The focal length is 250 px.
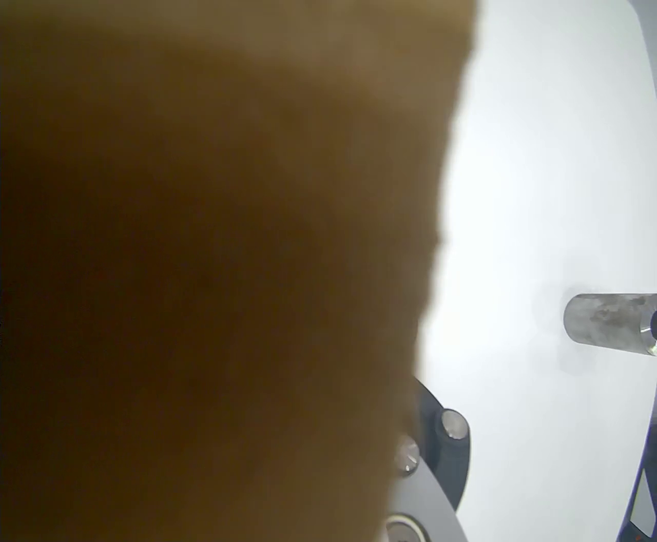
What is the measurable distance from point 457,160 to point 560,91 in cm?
12.6

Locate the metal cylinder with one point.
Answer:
[609, 324]

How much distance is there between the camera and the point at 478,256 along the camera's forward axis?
17.6 centimetres

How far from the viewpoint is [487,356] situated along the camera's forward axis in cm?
17.3

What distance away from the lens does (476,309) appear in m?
0.174

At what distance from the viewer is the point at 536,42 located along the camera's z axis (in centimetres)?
18.9

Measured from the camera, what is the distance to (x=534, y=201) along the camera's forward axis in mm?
180

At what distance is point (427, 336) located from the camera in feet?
0.560

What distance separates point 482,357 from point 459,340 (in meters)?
0.022

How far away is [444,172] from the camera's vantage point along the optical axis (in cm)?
17.7

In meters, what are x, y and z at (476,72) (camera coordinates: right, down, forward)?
(0.123, -0.157, 0.183)

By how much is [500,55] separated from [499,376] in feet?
0.838

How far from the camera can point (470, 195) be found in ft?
0.583

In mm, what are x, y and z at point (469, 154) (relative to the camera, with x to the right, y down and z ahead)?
(110, -86, 179)

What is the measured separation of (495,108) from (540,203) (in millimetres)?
82
